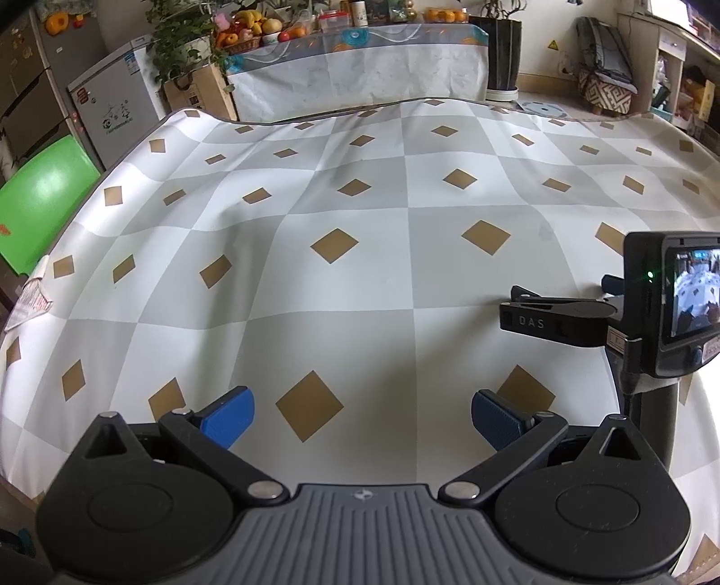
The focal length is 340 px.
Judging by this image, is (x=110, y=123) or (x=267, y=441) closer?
(x=267, y=441)

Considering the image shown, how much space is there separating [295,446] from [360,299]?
14.9 cm

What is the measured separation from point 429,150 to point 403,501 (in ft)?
1.99

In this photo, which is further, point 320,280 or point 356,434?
point 320,280

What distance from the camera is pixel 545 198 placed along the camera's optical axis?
43.5 cm

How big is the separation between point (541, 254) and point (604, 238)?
0.10m

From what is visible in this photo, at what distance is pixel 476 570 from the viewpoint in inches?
1.52

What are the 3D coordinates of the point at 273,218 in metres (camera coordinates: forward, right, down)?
(0.448, -0.125, -0.133)

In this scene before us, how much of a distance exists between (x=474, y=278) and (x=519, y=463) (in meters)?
0.27

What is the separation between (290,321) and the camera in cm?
31.5

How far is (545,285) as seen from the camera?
0.973 feet

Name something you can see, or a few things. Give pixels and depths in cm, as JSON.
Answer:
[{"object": "white fridge", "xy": [113, 117], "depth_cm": 115.6}]

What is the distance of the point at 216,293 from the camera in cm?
38.5

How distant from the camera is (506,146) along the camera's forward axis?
55.4cm

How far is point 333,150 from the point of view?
0.64 meters

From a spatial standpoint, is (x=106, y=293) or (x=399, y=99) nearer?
(x=106, y=293)

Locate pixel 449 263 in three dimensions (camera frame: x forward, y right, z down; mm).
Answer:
(330, 88, -50)

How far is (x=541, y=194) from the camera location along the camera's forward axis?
0.45 metres
